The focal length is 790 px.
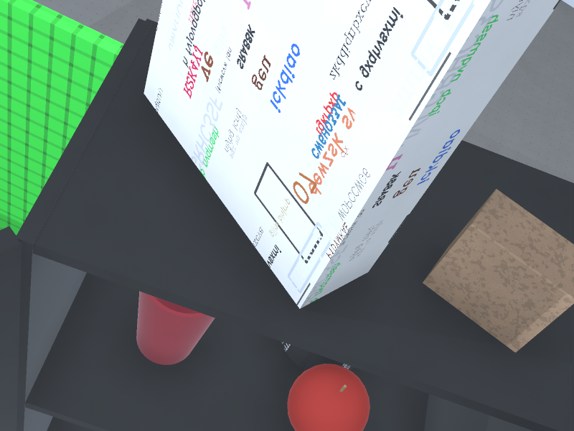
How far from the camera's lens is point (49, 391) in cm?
65.5

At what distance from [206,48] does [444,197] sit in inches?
8.31

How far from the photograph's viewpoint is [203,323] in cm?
62.5

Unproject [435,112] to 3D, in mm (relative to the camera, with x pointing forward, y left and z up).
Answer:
(349, -65, 45)

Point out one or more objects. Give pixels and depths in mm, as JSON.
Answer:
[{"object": "box", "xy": [506, 272], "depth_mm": 469}]

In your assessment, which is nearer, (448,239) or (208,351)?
(448,239)

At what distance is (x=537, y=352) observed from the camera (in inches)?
20.16

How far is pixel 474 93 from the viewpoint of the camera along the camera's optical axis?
14.16 inches

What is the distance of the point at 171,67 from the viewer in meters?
0.499

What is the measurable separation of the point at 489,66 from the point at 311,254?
0.154m

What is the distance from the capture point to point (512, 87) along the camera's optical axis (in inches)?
113.13

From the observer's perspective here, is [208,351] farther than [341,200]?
Yes

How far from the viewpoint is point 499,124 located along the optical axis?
2734 millimetres

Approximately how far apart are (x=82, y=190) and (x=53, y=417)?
48.7 cm

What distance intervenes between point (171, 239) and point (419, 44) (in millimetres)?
218

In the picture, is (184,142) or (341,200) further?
(184,142)

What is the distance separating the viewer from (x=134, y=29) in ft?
1.887

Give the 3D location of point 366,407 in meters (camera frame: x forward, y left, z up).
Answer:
(0.666, -0.067, -0.162)
